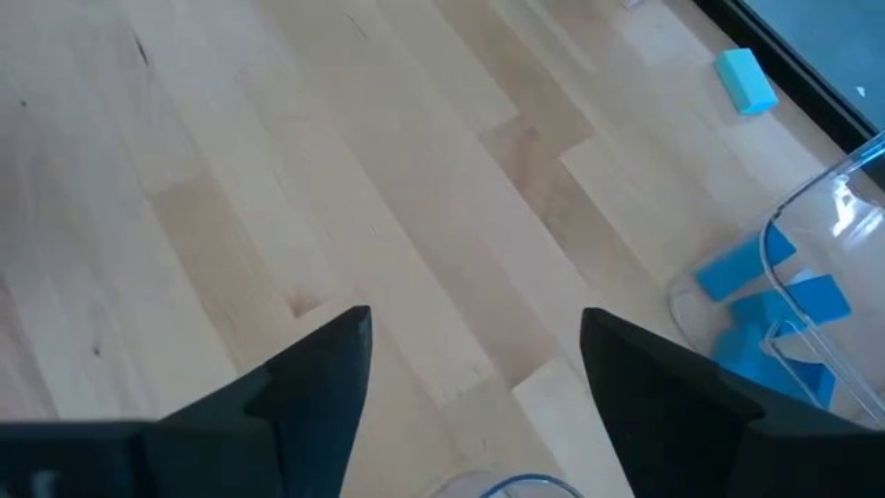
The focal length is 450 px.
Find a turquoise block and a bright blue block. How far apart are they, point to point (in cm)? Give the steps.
Turquoise block: at (754, 97), depth ≈ 38.8 cm
Bright blue block: at (736, 267), depth ≈ 31.2 cm
Difference across the image ≈ 16.1 cm
Depth difference = 38.8 - 31.2 = 7.6 cm
Straight-line distance = √(difference across the image² + depth difference²) = √(16.1² + 7.6²) = 17.8 cm
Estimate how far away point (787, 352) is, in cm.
29.4
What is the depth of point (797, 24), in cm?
44.5
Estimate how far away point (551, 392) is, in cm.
29.5
